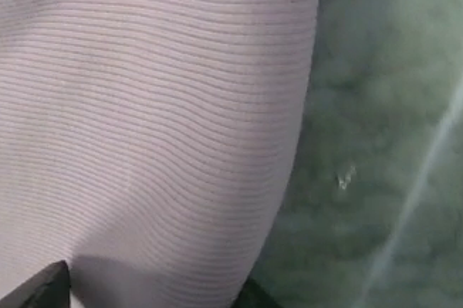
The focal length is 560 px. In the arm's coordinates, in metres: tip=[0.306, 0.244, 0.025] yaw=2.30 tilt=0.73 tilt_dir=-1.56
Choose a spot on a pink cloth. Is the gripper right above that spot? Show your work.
Pink cloth: pixel (43, 68)
Where the gripper would land: (143, 277)
Gap right in the image ≈ -0.020 m
Gap up in the image ≈ 0.054 m
Image right, in the arm's axes = (cos(yaw), sin(yaw)) = (cos(2.30), sin(2.30)) = (-0.666, 0.746)
Image up, in the arm's axes = (-sin(yaw), cos(yaw)) = (-0.746, -0.666)
Move = gap right * image right + gap up * image up = -0.020 * (-0.666, 0.746) + 0.054 * (-0.746, -0.666) = (-0.027, -0.051) m
New position = tip + move = (0.306, 0.244) + (-0.027, -0.051) = (0.279, 0.193) m
Length of the move = sqrt((-0.027)^2 + (-0.051)^2) = 0.058 m
Lined up (within 0.02 m)? 0.058 >= 0.02, so no
